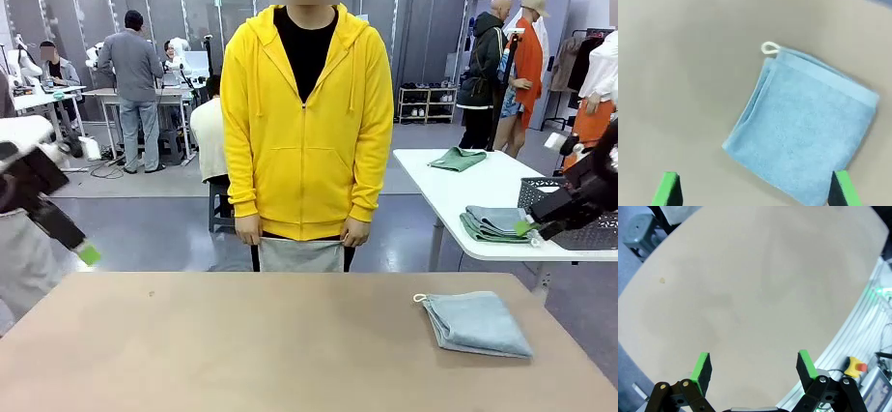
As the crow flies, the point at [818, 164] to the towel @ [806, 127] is 2.2 inches.
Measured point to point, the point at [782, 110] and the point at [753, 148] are 2.7 inches apart.
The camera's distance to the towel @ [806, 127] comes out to 14.4 inches.
